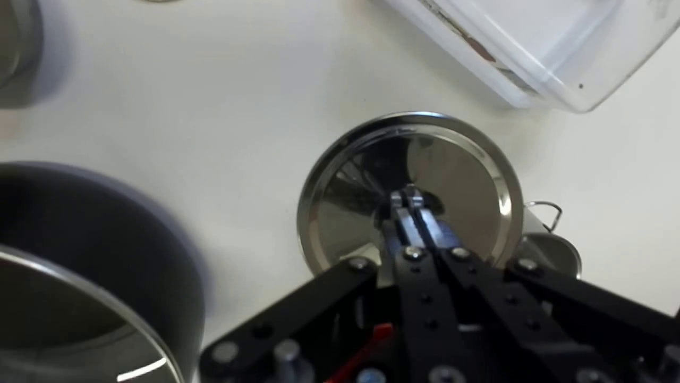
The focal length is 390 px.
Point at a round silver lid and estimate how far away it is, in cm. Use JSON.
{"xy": [421, 149], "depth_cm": 17.9}
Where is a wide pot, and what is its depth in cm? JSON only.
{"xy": [102, 318], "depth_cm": 34.1}
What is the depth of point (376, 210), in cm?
18.6
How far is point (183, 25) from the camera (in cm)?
24.8
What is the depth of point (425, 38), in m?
0.264
